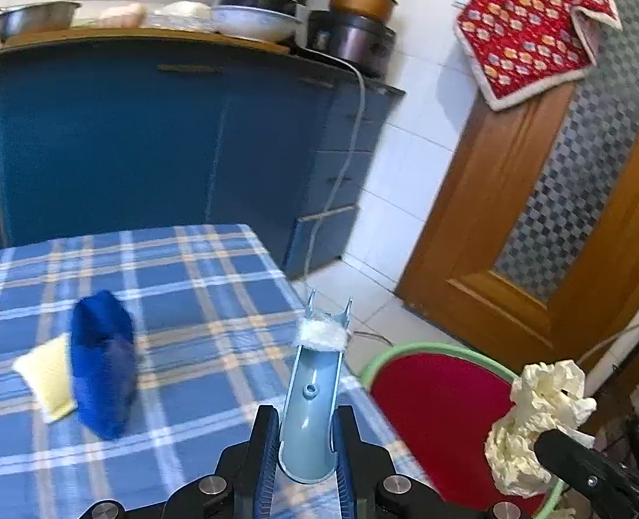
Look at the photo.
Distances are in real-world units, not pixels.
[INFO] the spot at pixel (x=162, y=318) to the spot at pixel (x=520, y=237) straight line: 46.0 in.
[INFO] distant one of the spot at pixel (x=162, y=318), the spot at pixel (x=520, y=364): The spot at pixel (x=520, y=364).
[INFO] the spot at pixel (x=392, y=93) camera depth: 47.7 in.
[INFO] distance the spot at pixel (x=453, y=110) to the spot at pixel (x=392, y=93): 8.9 in.
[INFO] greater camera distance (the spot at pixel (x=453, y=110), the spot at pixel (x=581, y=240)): The spot at pixel (x=453, y=110).
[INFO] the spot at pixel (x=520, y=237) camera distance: 43.2 in.
